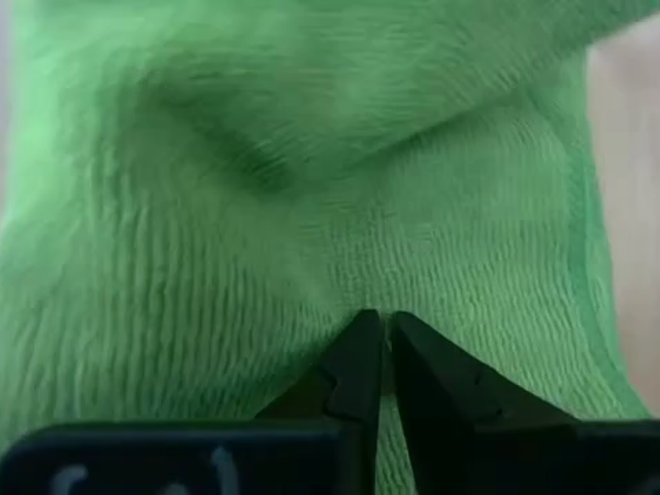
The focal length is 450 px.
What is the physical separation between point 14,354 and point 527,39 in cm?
13.9

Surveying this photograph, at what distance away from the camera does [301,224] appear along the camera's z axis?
113 mm

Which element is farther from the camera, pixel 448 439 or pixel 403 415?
pixel 403 415

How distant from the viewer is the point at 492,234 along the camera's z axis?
12.3 centimetres

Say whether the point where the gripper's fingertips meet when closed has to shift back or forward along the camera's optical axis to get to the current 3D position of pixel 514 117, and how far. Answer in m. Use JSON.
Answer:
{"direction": "forward", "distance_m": 0.023}

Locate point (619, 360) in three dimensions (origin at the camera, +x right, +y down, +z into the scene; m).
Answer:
(0.085, 0.033, 0.127)

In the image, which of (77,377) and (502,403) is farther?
(77,377)

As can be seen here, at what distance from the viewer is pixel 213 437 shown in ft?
0.114

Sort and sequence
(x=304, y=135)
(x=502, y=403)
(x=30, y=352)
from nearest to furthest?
(x=502, y=403), (x=30, y=352), (x=304, y=135)

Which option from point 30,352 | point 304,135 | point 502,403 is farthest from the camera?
point 304,135

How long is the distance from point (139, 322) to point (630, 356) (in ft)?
0.466

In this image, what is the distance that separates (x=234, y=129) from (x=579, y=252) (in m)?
0.104

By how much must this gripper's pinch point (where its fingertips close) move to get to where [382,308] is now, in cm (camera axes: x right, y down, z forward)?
(-0.1, -0.5, 0.3)

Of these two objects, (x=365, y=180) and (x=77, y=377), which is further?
(x=365, y=180)

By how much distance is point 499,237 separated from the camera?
12.4cm

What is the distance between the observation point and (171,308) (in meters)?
0.094

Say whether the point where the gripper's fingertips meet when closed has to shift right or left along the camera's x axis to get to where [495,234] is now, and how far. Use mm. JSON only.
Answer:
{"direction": "right", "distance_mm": 32}

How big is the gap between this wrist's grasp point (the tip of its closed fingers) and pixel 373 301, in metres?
0.008

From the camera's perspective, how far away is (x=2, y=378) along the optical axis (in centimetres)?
8.8

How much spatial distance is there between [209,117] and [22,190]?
0.134 feet

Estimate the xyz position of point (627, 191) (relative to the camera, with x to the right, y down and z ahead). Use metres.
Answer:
(0.102, -0.019, 0.148)

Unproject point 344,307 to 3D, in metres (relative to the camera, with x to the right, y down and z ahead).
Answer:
(0.004, 0.015, 0.110)

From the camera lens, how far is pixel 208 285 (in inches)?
3.82

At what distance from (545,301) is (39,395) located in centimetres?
12.3

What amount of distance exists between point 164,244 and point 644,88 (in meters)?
0.175

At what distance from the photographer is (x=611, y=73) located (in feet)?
0.515

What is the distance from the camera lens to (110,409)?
0.089m
